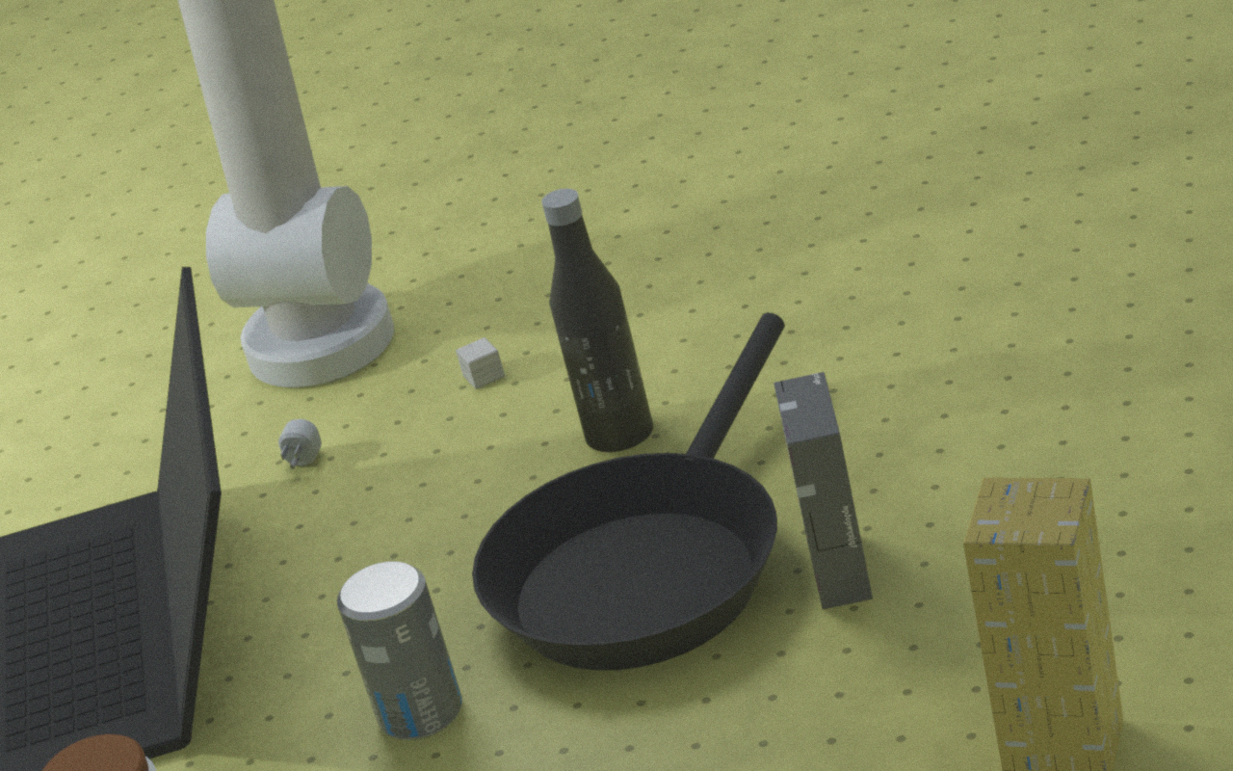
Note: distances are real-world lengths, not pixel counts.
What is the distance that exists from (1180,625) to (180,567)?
2.510ft

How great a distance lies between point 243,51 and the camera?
222.8 centimetres

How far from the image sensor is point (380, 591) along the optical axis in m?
1.851

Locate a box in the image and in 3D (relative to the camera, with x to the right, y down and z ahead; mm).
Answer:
(824, 490), at (151, 76, 1865)

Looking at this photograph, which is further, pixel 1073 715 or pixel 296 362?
pixel 296 362

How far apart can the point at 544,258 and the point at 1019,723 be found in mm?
914

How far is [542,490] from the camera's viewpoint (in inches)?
81.01

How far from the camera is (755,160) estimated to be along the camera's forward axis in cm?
254.2

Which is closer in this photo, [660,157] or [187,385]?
[187,385]

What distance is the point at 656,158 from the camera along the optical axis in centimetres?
259.0

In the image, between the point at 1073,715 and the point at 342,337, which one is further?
the point at 342,337

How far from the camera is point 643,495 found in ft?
6.782

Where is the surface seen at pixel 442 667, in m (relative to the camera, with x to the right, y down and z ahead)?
(-0.128, 0.207, 1.879)

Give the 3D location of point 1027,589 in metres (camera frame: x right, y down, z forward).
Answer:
(0.260, 0.129, 1.622)

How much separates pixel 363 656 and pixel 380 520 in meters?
0.302

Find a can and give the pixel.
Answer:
(400, 651)

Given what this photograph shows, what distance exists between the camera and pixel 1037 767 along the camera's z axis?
5.598 ft

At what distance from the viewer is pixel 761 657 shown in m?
1.892

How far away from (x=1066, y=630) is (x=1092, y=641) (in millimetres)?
28
